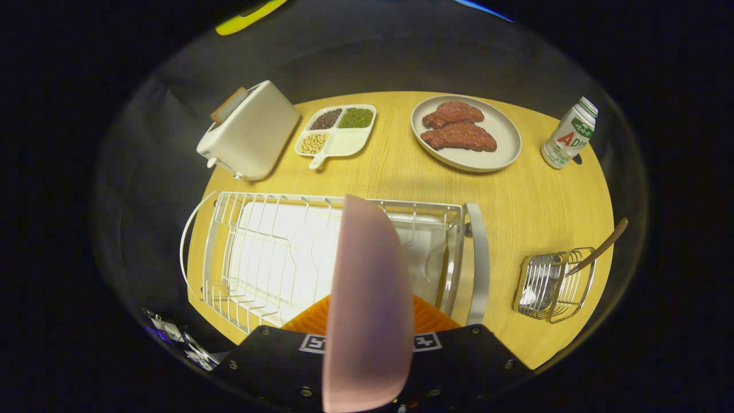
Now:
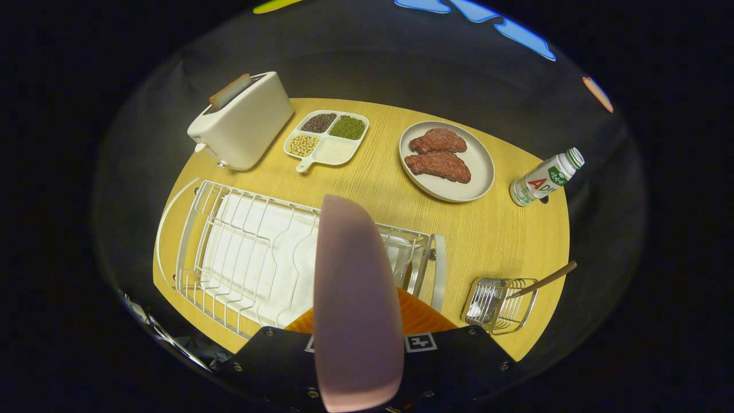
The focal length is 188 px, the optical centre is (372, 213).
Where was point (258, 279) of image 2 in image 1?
[280, 281]
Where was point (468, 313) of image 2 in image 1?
[521, 301]
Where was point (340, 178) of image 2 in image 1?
[357, 167]
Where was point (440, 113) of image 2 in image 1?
[446, 89]
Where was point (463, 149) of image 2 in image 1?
[481, 118]
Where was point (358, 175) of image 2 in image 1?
[375, 161]
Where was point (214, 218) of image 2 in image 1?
[237, 228]
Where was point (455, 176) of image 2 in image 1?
[480, 145]
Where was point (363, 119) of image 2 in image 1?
[370, 107]
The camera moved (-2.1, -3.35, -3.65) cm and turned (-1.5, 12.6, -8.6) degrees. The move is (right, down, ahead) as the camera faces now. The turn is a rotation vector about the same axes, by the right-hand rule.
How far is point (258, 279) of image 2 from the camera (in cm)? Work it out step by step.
In image 1: (280, 281)
Lens distortion: too large to triangulate
Depth ≈ 25.4 cm
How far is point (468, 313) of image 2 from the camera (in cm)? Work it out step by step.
In image 1: (521, 301)
Lens distortion: too large to triangulate
Depth ≈ 23.3 cm
